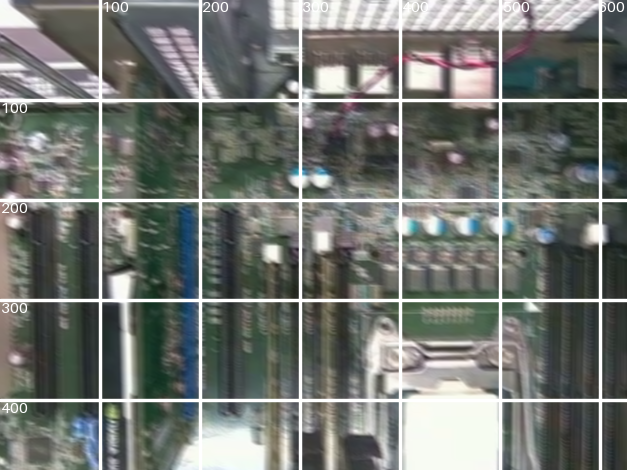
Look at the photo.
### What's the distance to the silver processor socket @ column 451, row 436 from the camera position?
0.234 m

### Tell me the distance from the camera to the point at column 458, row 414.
0.234 m

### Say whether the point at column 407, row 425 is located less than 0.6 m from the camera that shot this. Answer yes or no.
Yes

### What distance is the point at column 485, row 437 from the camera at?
0.234 m

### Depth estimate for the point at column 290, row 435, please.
0.232 m

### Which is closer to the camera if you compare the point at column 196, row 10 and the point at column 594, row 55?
The point at column 196, row 10

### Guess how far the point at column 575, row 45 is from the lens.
0.215 m

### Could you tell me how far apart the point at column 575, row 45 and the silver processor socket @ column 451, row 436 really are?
0.168 m

